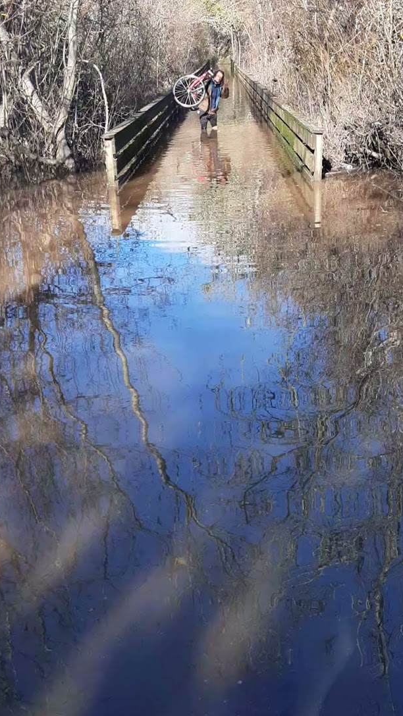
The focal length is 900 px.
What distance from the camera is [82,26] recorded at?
49.3 feet

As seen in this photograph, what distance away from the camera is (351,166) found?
14.2m

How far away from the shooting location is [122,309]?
296 inches

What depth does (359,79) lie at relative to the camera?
1256cm

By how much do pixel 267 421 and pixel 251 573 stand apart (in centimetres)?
153

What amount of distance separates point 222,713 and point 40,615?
0.89 metres

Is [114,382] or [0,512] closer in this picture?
[0,512]

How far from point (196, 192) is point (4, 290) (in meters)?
5.70

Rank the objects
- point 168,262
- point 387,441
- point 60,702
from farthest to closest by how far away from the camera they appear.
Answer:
point 168,262 > point 387,441 > point 60,702

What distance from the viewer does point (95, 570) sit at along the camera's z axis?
3.80 metres

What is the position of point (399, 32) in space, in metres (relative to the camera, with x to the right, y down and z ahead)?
(2.45, -4.04, 11.12)

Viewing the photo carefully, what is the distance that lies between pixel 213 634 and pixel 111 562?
0.65m

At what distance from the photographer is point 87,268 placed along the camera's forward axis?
8.92 m

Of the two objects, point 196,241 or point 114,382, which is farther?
point 196,241

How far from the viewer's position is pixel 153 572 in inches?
149

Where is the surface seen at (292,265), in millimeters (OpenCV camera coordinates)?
(882, -894, 8667)

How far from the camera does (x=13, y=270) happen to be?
29.1 feet

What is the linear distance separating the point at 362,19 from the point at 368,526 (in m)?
10.1

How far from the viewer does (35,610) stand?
3565 mm

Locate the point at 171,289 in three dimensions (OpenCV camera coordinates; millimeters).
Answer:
(-270, -621, 8115)

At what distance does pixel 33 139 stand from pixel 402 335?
9.41 m

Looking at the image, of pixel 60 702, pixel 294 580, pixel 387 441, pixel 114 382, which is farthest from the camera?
pixel 114 382

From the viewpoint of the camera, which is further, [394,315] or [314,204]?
[314,204]
